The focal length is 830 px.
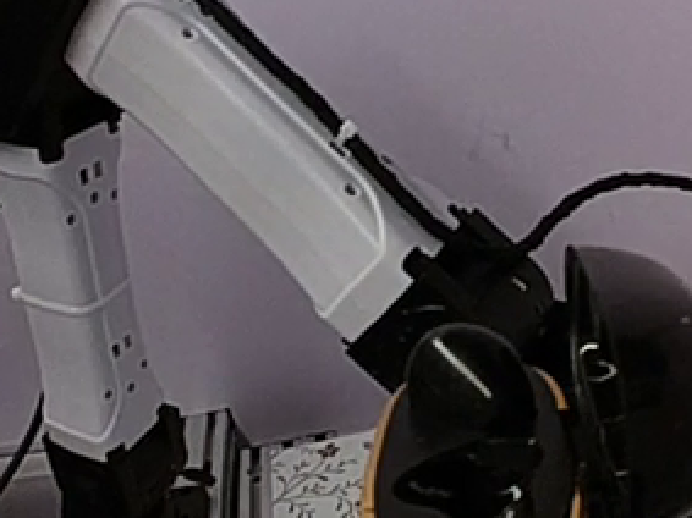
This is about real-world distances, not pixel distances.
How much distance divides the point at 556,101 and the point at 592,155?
6.2cm

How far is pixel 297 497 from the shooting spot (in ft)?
2.102

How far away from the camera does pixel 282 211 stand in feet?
1.107

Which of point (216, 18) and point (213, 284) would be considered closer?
point (216, 18)

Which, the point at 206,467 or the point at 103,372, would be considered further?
the point at 206,467

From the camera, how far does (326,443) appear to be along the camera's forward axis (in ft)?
2.293

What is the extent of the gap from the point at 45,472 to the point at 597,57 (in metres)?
0.612

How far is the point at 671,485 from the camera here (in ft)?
0.286

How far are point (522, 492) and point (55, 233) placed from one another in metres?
0.369

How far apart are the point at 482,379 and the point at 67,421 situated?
0.429 m

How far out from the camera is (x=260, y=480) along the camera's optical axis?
2.201ft

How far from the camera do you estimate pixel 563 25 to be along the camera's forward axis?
659 millimetres

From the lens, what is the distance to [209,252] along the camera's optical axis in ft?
2.321

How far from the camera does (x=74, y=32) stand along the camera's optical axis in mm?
340

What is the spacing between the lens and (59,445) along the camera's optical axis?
486mm

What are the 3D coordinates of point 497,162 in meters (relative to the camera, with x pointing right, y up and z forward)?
(0.129, 0.082, 0.701)

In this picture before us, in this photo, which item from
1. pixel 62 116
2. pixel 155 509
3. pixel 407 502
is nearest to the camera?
pixel 407 502

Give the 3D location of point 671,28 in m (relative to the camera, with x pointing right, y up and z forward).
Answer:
(0.282, 0.198, 0.666)

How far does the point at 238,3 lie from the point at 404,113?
16.3cm

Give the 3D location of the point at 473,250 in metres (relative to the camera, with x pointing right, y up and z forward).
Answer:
(0.053, 0.003, 0.344)

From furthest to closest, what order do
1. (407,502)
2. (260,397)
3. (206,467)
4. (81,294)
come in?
(260,397) → (206,467) → (81,294) → (407,502)

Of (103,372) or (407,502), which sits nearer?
(407,502)

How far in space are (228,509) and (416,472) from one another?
0.586 m
